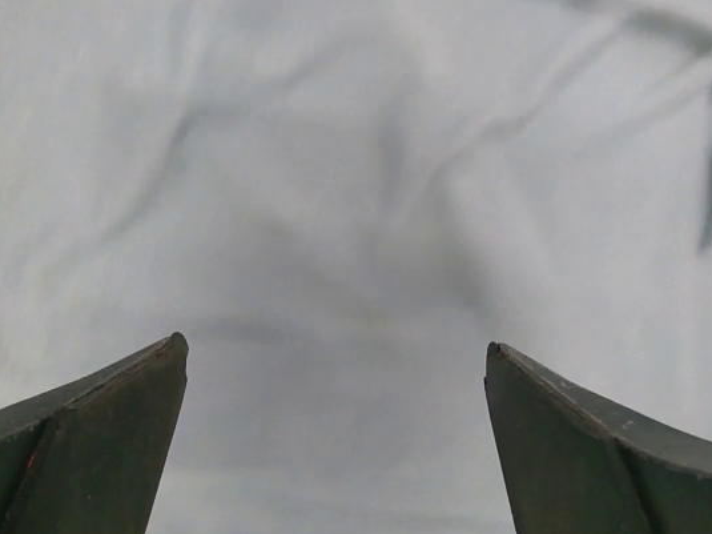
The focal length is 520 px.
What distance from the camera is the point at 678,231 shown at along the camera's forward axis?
0.314 m

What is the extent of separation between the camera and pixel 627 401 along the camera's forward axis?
31.3 centimetres

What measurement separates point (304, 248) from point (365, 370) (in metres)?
0.069

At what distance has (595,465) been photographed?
0.080 m

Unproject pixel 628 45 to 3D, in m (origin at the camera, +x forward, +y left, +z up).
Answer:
(0.293, -0.152, 0.123)

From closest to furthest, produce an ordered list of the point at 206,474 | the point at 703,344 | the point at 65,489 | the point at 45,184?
1. the point at 65,489
2. the point at 45,184
3. the point at 206,474
4. the point at 703,344

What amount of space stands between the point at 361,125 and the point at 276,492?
0.183 metres

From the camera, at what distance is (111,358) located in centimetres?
22.6

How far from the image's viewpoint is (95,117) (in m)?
0.218

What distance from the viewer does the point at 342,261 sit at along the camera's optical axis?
25.4cm

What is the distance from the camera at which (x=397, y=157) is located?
0.258m

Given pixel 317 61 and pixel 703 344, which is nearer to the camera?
pixel 317 61

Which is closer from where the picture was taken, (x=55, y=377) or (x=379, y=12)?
(x=55, y=377)

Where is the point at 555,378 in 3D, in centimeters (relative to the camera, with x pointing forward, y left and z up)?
(11.3, -4.4, -2.4)

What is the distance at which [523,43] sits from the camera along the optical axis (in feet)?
0.898

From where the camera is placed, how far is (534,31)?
0.902ft

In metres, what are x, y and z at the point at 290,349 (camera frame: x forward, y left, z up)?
(0.249, 0.031, -0.040)

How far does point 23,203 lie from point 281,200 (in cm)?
10.6

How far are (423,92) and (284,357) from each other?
146 millimetres

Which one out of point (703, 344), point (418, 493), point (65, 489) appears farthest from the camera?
point (703, 344)

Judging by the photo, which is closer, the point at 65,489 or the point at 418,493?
the point at 65,489

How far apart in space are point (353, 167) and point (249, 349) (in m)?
0.100
